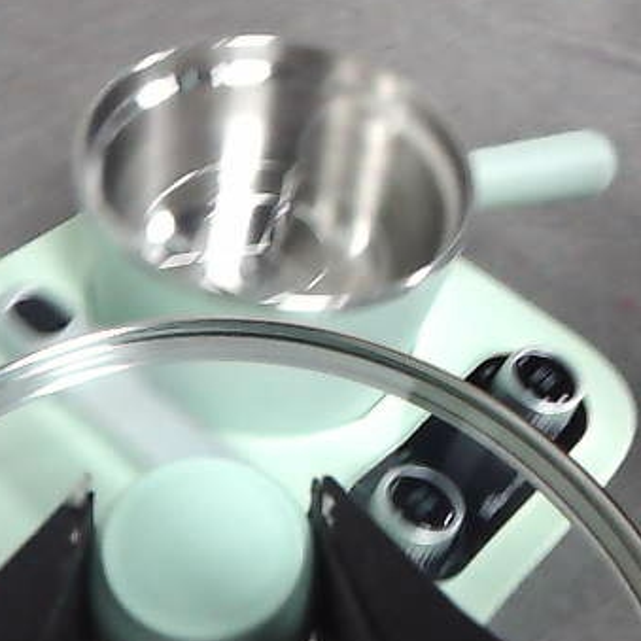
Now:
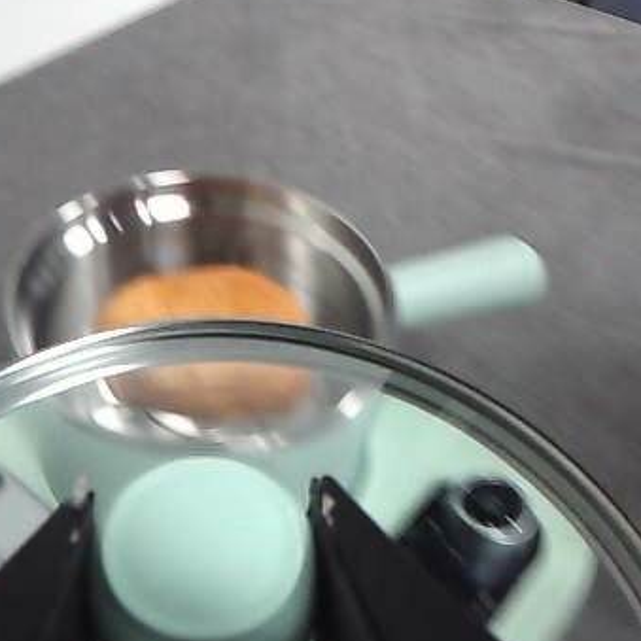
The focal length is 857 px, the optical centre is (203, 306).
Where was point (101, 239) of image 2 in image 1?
[165, 92]
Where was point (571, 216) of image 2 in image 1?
[620, 121]
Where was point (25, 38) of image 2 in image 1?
out of view
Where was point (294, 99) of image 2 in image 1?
out of view
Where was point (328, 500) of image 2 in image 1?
on the gripper
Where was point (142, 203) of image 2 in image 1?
[209, 58]
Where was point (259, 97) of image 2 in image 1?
out of view
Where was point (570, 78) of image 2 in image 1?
out of view
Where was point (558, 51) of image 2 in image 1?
out of view
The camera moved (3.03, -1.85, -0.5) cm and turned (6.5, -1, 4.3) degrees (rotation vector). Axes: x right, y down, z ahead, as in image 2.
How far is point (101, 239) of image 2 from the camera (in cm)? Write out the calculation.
Same point in image 1: (165, 92)
Lens distortion: small
With the camera's turn undone = (165, 92) rotated by (-6.5, 1, -4.3) degrees = (169, 196)
Parallax in x = 169 - 101 = 68 px
Pixels from centre = 169 - 203 = -34 px
Depth = (focal length * move right - pixels from centre * move ahead) / parallax = (857 * 3.03 - (-34) * (-0.5)) / 68 = (2596.71 - 17) / 68 = 2579.71 / 68 = 37.9 cm
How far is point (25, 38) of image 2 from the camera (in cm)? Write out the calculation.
Same point in image 1: out of view, so can't triangulate
Depth: about 75.0 cm
